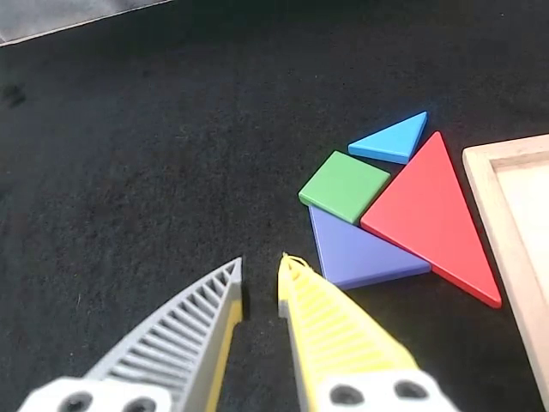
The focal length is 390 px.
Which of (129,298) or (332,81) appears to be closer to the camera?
(129,298)

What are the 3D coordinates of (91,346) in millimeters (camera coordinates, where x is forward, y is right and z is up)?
(207, -92, -76)

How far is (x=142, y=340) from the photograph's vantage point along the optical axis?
0.294 feet

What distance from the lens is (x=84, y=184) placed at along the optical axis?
0.27m

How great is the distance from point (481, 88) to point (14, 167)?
1.089 feet

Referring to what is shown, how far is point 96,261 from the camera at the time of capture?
0.774 ft

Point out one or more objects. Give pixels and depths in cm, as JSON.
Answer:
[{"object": "green square", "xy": [345, 186], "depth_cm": 20.4}, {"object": "large red triangle", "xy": [429, 218], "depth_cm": 18.5}, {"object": "small blue triangle", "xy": [393, 140], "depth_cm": 21.6}]

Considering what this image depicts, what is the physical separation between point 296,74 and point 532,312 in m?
0.20

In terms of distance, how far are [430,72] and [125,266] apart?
8.69 inches

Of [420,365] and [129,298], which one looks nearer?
[420,365]

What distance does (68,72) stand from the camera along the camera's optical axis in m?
0.36

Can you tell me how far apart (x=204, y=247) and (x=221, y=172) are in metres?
0.05

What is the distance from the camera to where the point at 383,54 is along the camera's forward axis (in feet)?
0.87

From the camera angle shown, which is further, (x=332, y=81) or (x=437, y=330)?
(x=332, y=81)

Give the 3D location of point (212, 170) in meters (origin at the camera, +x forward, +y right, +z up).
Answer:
(0.251, -0.034, 0.020)

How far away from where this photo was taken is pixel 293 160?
23.8 cm

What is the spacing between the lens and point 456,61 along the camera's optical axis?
245 millimetres

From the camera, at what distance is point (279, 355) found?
17.8 cm
